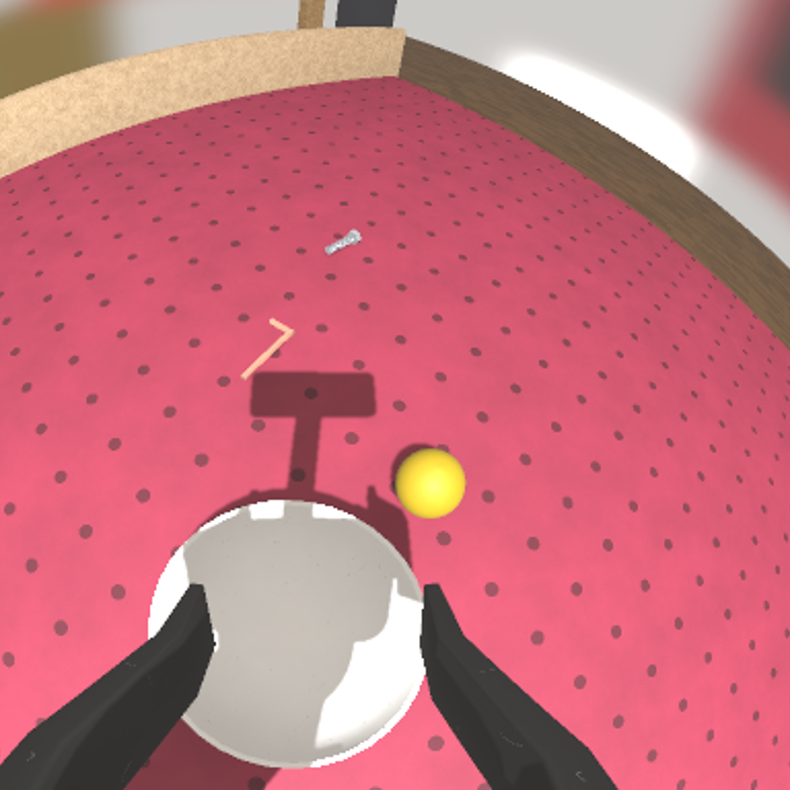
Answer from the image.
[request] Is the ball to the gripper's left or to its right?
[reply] right
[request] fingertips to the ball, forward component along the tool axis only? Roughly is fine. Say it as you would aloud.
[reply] thirteen centimetres
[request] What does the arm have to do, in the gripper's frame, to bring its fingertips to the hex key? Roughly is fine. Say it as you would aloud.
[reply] five centimetres to the left, then five centimetres up, then twenty-three centimetres forward
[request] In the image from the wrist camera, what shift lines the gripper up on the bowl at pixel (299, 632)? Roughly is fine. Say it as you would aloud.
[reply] two centimetres to the left, then nine centimetres down
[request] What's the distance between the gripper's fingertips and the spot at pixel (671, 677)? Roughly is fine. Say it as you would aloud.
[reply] twenty-nine centimetres
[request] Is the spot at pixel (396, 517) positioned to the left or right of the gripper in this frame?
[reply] right
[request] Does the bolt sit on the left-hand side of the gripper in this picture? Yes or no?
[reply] no
